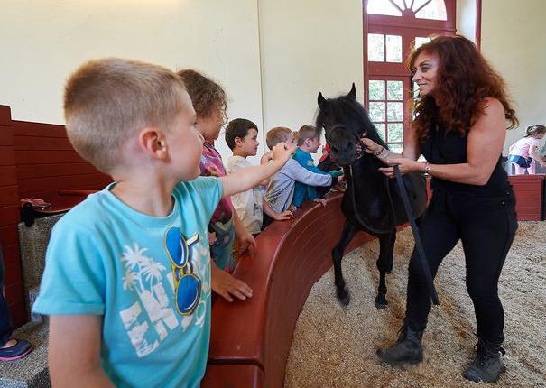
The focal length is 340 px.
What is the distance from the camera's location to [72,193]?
7.29 ft

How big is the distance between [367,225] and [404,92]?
16.9 ft

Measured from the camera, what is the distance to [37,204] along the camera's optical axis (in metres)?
1.84

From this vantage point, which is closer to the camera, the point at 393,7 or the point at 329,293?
the point at 329,293

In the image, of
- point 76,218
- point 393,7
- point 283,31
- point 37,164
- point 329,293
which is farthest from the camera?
point 393,7

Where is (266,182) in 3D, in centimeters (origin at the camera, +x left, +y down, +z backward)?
(5, -10, -292)

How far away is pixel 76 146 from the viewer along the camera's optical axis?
2.13 feet

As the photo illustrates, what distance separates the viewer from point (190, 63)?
16.5 feet

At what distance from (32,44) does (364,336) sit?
4988 mm

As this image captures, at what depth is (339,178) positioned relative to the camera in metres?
3.38

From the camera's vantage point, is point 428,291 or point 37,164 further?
point 37,164

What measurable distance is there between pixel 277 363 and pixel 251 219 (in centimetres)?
124

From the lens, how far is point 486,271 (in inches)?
64.8

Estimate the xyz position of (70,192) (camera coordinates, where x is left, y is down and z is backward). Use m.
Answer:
(1.32, -0.01, -2.22)

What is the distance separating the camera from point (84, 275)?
511 millimetres

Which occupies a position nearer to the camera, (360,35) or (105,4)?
(105,4)

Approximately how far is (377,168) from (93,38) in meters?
4.24

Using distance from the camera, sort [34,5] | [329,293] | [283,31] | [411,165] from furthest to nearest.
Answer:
[283,31]
[34,5]
[329,293]
[411,165]

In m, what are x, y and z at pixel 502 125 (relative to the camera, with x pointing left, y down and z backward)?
(-1.06, -0.32, -1.57)

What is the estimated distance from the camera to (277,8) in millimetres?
5410

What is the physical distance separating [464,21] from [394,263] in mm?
5971

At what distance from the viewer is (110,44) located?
4.64m

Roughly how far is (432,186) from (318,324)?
1172 mm
